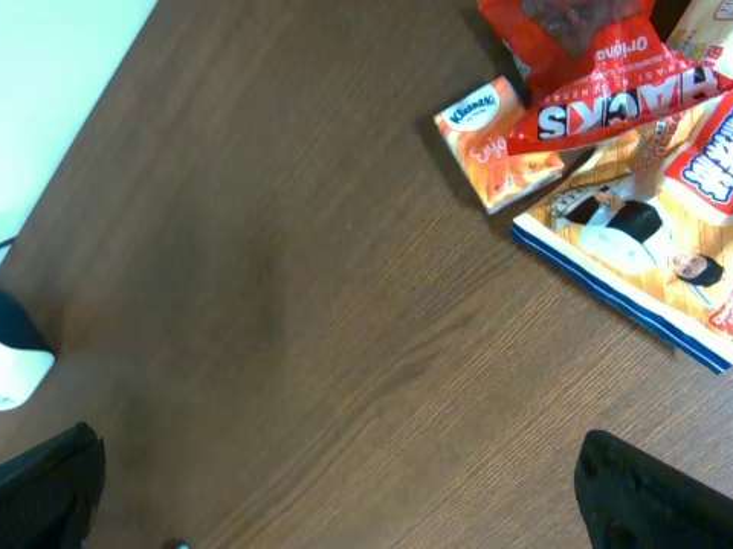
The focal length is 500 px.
How far left or right, up or down, and forward or back must the fingertips move to reach the packet seen at (x=475, y=122)?
a: left: 8.8 cm; up: 2.7 cm; forward: 26.1 cm
b: right: 8.8 cm; up: 2.7 cm; forward: 26.1 cm
c: left: 8.8 cm; down: 2.7 cm; forward: 26.1 cm
d: right: 8.8 cm; down: 2.7 cm; forward: 26.1 cm
=> b
